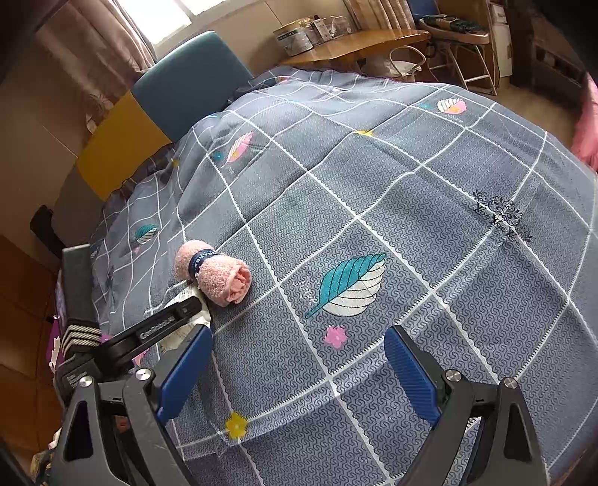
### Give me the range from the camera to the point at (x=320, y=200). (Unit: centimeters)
25.4 centimeters.

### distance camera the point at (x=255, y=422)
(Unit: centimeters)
16.8 centimeters.

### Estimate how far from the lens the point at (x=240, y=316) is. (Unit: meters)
0.231 meters.

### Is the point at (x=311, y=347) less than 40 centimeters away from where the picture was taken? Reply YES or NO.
YES.

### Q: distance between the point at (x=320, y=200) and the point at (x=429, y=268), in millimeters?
141 millimeters.

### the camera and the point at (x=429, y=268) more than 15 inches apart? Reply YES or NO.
NO.

